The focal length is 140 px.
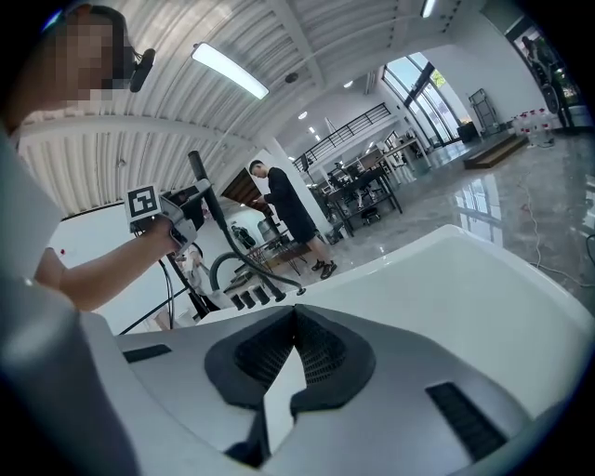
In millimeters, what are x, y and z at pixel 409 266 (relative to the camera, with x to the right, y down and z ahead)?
(348, 92, 349)

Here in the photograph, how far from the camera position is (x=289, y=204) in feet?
5.27

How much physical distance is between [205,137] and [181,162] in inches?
32.85

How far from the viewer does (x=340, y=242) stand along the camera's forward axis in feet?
8.50

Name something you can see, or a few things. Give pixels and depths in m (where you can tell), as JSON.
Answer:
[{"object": "hose", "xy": [246, 260]}, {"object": "curved black faucet", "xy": [213, 275], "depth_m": 0.422}]

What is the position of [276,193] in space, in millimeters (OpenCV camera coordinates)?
(-197, -476, 1539)

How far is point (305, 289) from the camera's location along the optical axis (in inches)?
21.40

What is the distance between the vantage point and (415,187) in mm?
2103

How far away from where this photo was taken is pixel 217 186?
141.88 inches

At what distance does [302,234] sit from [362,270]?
1.25 metres

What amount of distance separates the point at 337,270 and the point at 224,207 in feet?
15.07

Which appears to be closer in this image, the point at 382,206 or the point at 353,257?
the point at 353,257

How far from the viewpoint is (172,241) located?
238 mm

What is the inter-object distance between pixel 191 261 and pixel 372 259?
7.856ft

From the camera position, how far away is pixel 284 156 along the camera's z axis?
2.77 m

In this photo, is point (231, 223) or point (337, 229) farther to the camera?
point (231, 223)

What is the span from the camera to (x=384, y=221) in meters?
2.16

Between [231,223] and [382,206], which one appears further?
[231,223]
